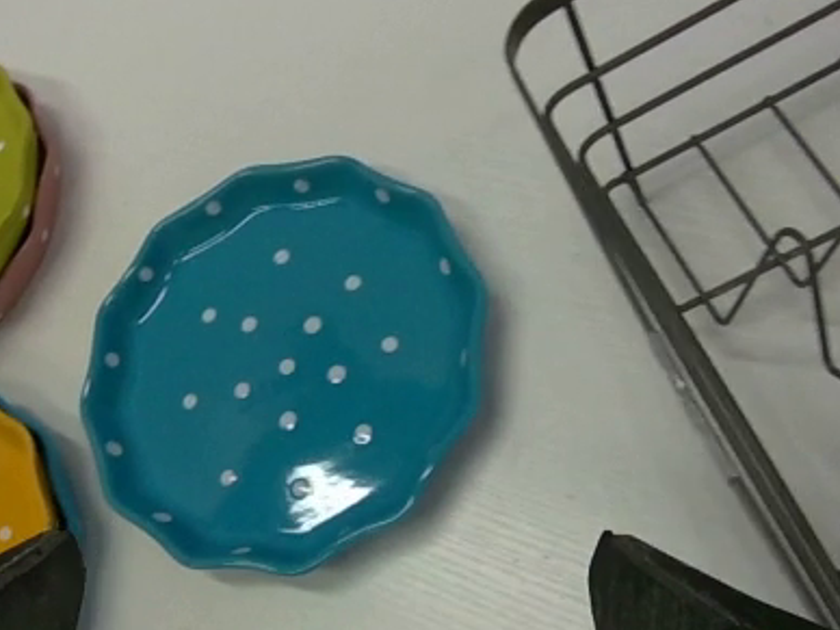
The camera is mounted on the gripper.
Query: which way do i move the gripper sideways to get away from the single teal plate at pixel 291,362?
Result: right
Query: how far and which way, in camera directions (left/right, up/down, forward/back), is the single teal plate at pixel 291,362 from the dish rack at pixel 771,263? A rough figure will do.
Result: left 19 centimetres, down 3 centimetres, forward 6 centimetres
